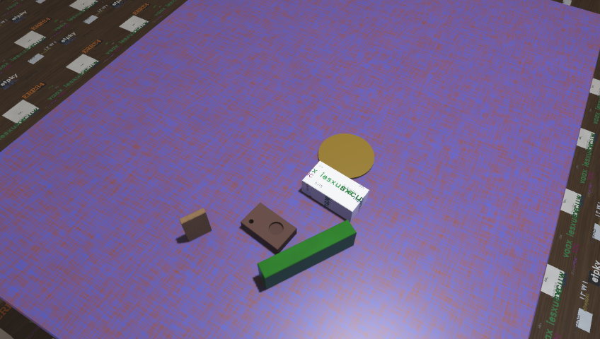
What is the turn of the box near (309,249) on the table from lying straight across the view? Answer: 28 degrees
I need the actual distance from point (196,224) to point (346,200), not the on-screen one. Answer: 20.7 centimeters
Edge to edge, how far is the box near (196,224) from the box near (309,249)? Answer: 9.6 centimeters
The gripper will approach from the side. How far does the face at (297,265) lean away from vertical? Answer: 1 degree
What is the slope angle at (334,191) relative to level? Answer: 0 degrees
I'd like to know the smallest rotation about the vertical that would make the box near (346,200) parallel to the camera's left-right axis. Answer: 37 degrees
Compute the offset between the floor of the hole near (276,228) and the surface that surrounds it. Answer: 0.5 centimeters
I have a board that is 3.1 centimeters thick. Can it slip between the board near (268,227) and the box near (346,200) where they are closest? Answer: Yes
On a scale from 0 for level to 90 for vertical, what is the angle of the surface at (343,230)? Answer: 0 degrees
